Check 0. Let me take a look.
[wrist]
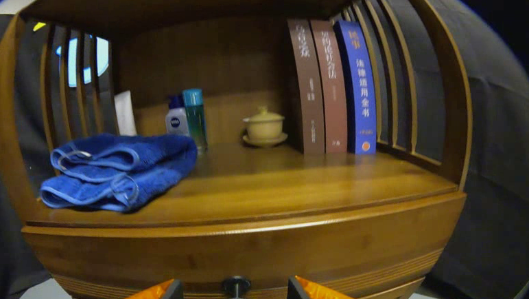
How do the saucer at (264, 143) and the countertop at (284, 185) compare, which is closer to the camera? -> the countertop
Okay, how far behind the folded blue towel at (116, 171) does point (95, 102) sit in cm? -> roughly 14.4 centimetres
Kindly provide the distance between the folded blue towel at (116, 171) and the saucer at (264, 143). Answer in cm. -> roughly 27.5 centimetres
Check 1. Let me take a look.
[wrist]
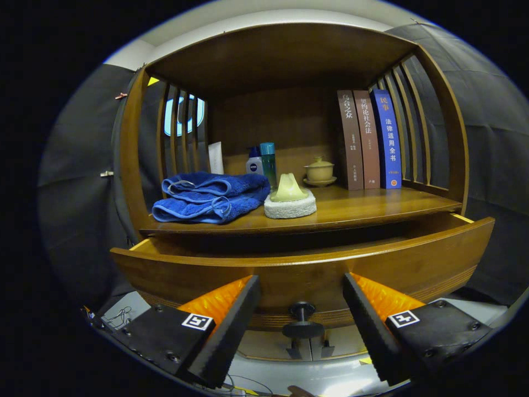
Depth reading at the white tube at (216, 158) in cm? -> roughly 49.2 centimetres
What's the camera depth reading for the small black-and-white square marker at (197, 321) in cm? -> roughly 6.4 centimetres
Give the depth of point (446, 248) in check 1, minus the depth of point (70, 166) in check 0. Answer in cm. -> -10.8 centimetres
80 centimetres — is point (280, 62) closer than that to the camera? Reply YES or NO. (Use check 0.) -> YES
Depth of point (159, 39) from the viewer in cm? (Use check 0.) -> roughly 44.3 centimetres
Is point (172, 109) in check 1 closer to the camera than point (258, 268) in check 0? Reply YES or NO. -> NO
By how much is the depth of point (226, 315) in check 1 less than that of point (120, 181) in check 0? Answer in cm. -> 11.5 centimetres
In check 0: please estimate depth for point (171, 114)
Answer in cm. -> roughly 44.3 centimetres
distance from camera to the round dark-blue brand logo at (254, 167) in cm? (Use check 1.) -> roughly 50.7 centimetres
